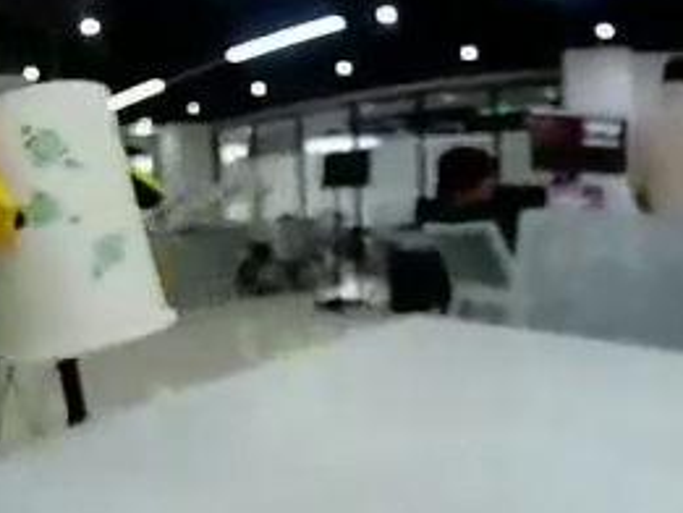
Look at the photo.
**What is the distance between the point at column 176, row 475 and the white table at column 482, row 498, measured point to point?**
It's about 12.3 inches.

**depth from camera for the white table at column 482, row 498**
The depth is 18.6 inches.

**What's the depth of the point at column 529, row 100 in this frame?**
Roughly 217.3 inches.

**Taking 50 inches as the threshold, is the point at column 90, row 427 beyond it from the camera? Return a boolean.**
False

**How far from the camera would you say the point at column 673, row 443 is?**
The camera is 21.6 inches from the point at column 673, row 443.

**Could you figure out which of the point at column 302, row 24 and the point at column 176, row 475 is farther away?**
The point at column 302, row 24 is further away.

**How far away from the viewer does the point at column 270, row 425 sit?**
26.3 inches or so.

